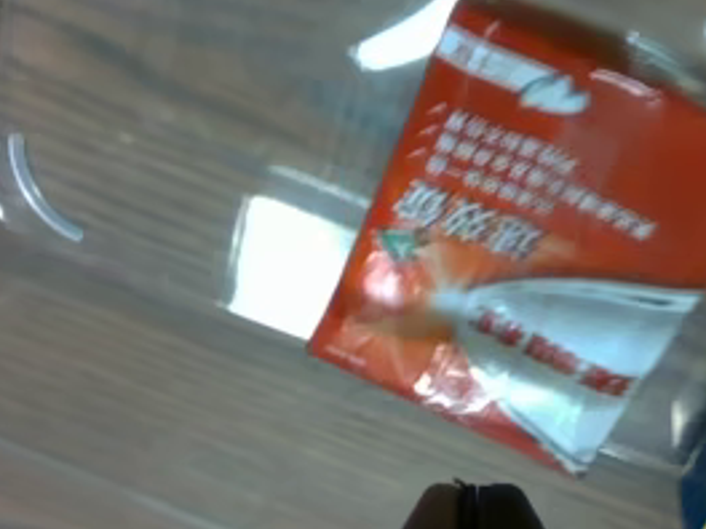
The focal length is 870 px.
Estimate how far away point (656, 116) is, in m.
0.167
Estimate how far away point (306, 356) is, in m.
0.238
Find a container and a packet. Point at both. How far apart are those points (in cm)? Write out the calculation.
Container: at (6, 124), depth ≈ 22.7 cm
Packet: at (570, 193), depth ≈ 17.4 cm
Difference across the image ≈ 14.3 cm
Depth difference = 22.7 - 17.4 = 5.3 cm
Total distance = sqrt(difference across the image^2 + depth difference^2) = sqrt(14.3^2 + 5.3^2) = 15.3 cm
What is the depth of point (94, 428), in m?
0.258
